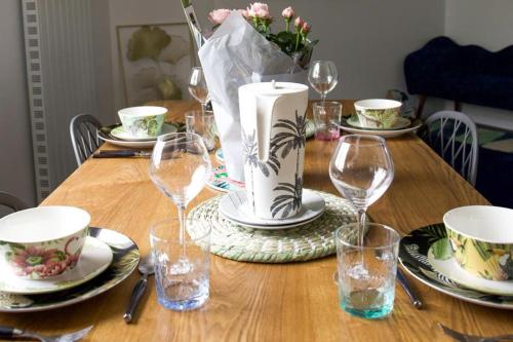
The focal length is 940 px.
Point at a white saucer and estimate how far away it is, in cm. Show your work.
Position in the image: (247, 220)
Endpoints: (220, 211), (323, 212)
Size in pixels = sqrt((323 - 220)^2 + (212 - 211)^2) = 103 px
Physical size ≈ 21.4 cm
Depth = focal length * physical size / size in pixels = 940 * 21.4 / 103 = 195.3 cm
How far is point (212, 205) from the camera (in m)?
2.063
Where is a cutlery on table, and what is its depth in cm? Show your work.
Position in the image: (140, 287)
Endpoints: (127, 323), (151, 255)
Size in pixels = sqrt((151 - 127)^2 + (323 - 255)^2) = 72 px
Physical size ≈ 13.0 cm
Depth = focal length * physical size / size in pixels = 940 * 13.0 / 72 = 169.7 cm
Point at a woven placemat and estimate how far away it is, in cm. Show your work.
Position in the image: (274, 240)
Endpoints: (192, 234), (354, 220)
Size in pixels = sqrt((354 - 192)^2 + (234 - 220)^2) = 163 px
Physical size ≈ 32.4 cm
Depth = focal length * physical size / size in pixels = 940 * 32.4 / 163 = 186.8 cm
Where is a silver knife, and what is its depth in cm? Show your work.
Position in the image: (121, 154)
Endpoints: (92, 154), (151, 153)
Size in pixels = sqrt((151 - 92)^2 + (154 - 153)^2) = 59 px
Physical size ≈ 15.9 cm
Depth = focal length * physical size / size in pixels = 940 * 15.9 / 59 = 253.3 cm
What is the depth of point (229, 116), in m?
2.165
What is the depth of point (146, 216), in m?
2.045
